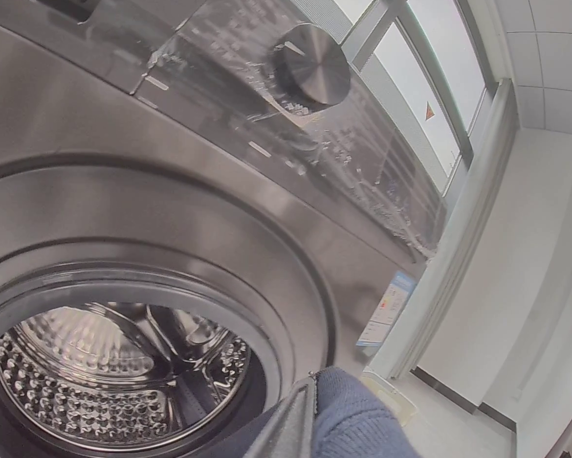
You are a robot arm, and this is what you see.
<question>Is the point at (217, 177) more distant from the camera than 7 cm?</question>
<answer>Yes.</answer>
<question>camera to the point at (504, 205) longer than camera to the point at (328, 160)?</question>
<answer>Yes.</answer>
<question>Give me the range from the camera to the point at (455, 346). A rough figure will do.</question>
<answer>About 185 cm.</answer>
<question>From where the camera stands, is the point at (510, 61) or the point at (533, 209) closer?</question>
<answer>The point at (510, 61).</answer>
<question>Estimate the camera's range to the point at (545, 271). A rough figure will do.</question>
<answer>About 150 cm.</answer>
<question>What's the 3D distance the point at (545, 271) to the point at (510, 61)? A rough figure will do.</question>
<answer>About 191 cm.</answer>
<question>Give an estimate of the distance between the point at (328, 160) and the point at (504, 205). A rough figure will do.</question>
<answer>About 271 cm.</answer>
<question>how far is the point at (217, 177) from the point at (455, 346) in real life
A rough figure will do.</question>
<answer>About 256 cm.</answer>
